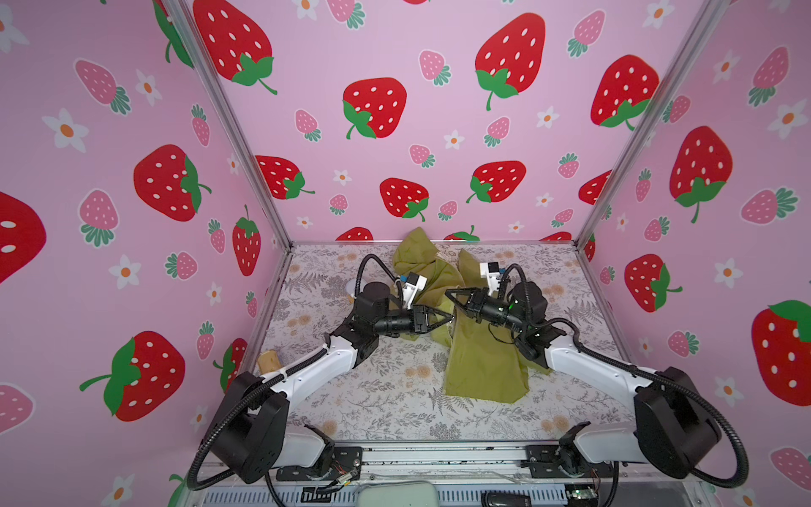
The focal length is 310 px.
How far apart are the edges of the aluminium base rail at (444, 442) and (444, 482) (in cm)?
8.4
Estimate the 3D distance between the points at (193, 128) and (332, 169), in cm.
38.2
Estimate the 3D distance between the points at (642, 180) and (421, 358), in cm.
86.9
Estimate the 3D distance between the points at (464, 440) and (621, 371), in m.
0.457
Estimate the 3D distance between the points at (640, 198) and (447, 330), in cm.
71.7
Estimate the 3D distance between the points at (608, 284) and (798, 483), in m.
0.654
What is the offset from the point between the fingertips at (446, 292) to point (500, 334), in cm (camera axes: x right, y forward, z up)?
11.9, -5.8, -9.4
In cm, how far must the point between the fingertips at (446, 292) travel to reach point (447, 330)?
17.6
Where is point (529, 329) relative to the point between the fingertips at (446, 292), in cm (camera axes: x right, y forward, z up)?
16.1, -12.3, -7.1
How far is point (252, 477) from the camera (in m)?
0.428
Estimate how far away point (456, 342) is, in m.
0.908
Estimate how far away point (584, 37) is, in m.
0.756
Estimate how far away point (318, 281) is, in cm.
112.9
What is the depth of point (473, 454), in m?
0.783
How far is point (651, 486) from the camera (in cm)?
76.4
